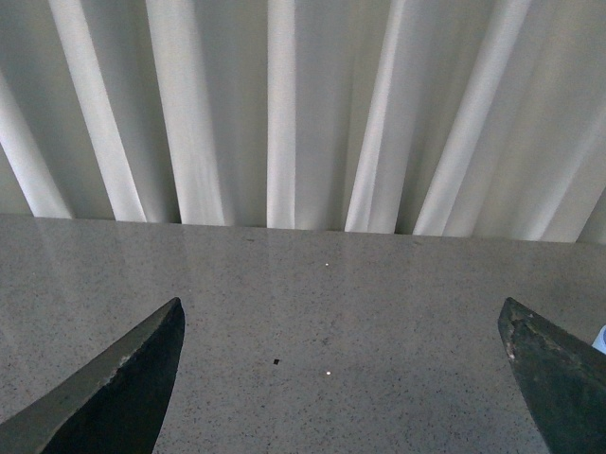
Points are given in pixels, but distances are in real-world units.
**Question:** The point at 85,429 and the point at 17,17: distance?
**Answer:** 26.2 inches

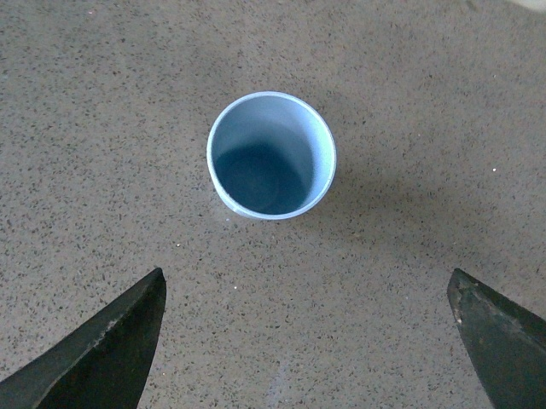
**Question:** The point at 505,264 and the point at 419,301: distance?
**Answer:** 4.2 inches

